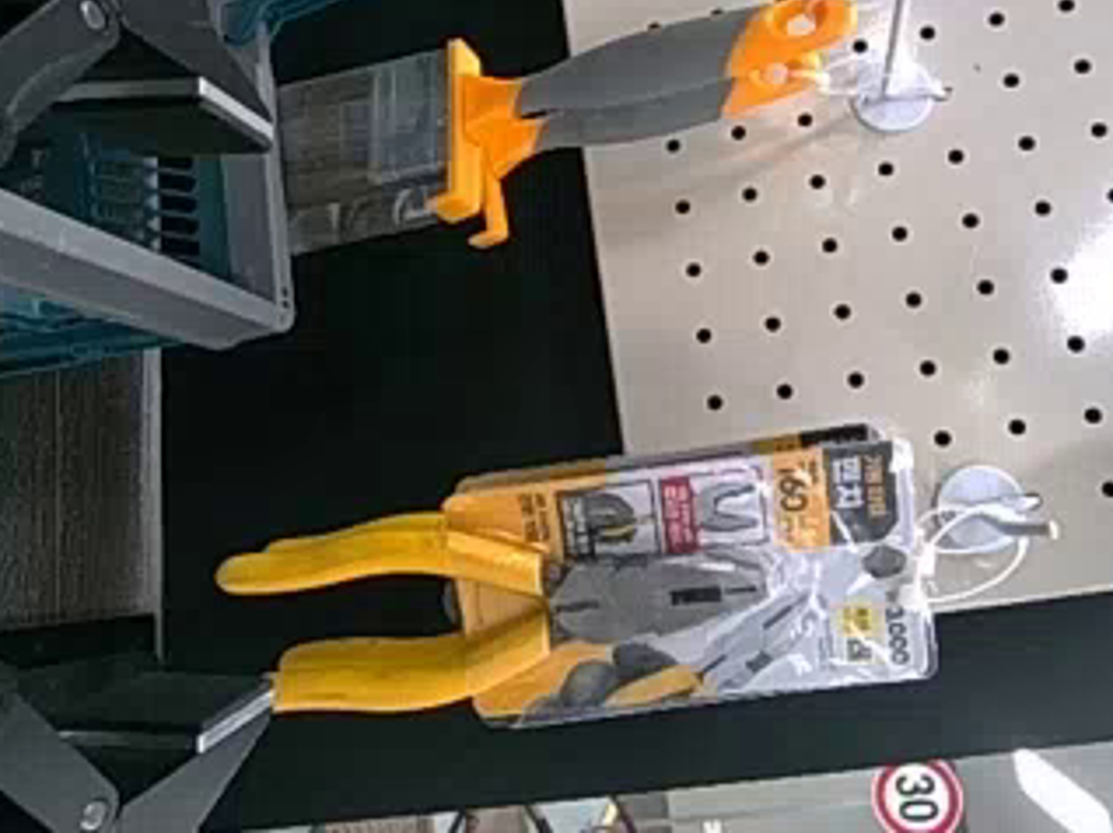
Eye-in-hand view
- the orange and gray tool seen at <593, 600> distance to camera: 21.7 cm
